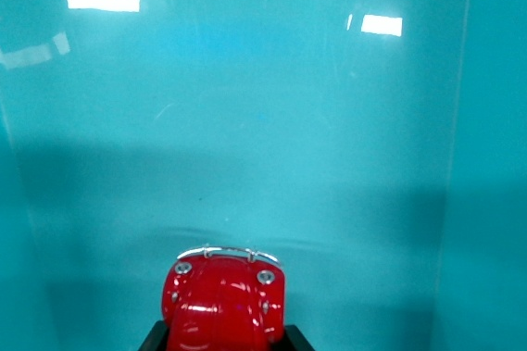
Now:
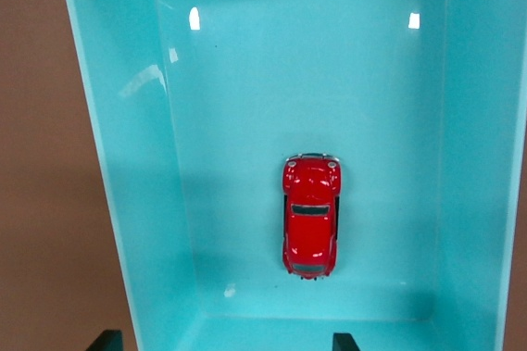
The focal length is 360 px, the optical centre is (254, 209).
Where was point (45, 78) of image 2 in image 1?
out of view
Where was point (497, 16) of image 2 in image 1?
out of view
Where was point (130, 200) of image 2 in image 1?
out of view
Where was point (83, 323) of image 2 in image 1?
out of view
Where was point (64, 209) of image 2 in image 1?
out of view
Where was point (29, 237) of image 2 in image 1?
out of view
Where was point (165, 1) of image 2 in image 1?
out of view
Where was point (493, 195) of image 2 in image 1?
out of view
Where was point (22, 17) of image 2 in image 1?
out of view
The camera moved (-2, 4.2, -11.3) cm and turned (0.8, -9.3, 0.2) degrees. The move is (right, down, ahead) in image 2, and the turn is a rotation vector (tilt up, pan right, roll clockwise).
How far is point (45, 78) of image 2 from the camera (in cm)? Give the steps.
Match in image 1: out of view, so can't triangulate
Depth ≈ 32.6 cm
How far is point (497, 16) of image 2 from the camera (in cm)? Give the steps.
Match in image 1: out of view, so can't triangulate
Depth ≈ 19.6 cm
